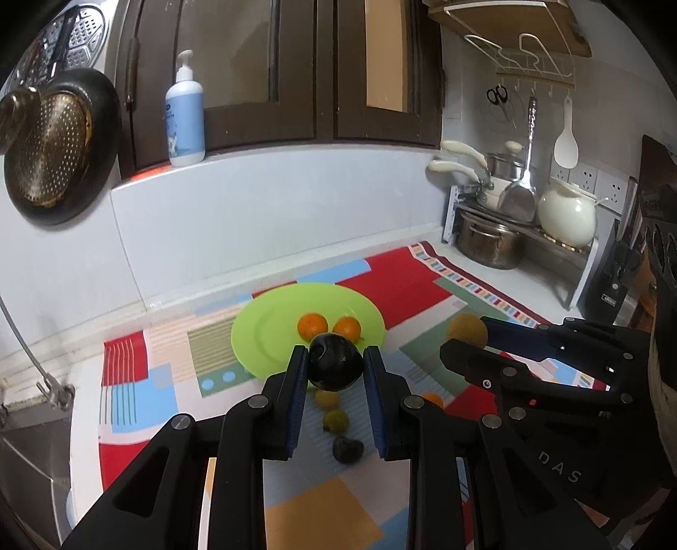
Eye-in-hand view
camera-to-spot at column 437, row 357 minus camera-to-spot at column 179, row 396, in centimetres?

Roughly 6.7 centimeters.

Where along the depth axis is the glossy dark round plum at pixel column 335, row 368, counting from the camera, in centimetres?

Roughly 11.0 centimeters.

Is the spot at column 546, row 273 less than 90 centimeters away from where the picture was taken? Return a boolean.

True

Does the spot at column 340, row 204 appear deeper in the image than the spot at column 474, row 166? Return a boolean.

False

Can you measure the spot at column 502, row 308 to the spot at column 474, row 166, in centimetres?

Roughly 39.6 centimeters.

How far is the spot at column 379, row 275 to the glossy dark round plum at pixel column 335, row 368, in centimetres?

Roughly 41.7 centimeters.

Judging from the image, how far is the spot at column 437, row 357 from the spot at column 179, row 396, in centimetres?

Roughly 35.2 centimeters.

